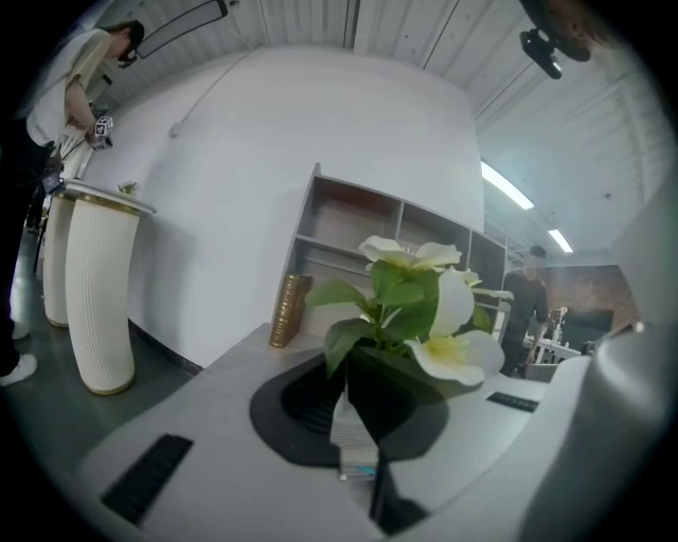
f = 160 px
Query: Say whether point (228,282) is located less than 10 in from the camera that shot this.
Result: No
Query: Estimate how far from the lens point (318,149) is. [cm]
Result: 60.3 cm
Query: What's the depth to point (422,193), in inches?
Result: 25.2 in
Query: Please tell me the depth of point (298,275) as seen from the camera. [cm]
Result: 43.7 cm
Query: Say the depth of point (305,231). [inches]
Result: 21.6 in
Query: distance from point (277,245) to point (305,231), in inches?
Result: 5.3 in
